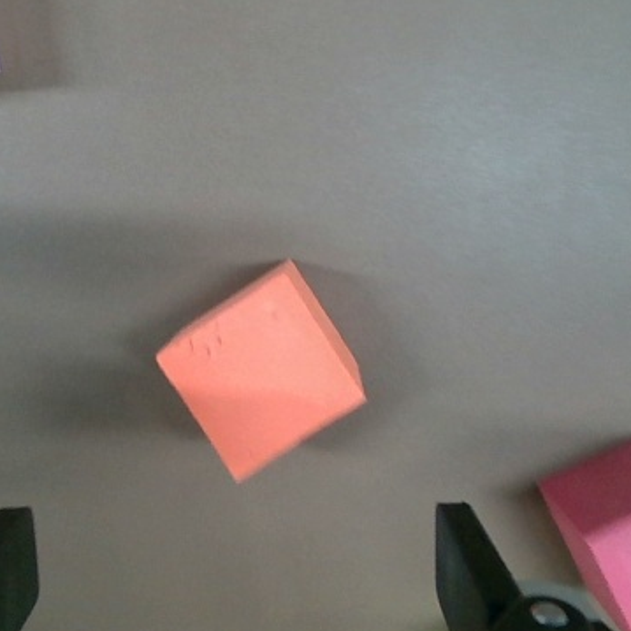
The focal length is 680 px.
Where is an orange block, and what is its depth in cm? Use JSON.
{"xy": [264, 369], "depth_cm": 26.2}
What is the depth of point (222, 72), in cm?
31.3
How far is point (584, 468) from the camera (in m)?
0.319
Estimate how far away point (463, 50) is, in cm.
30.8
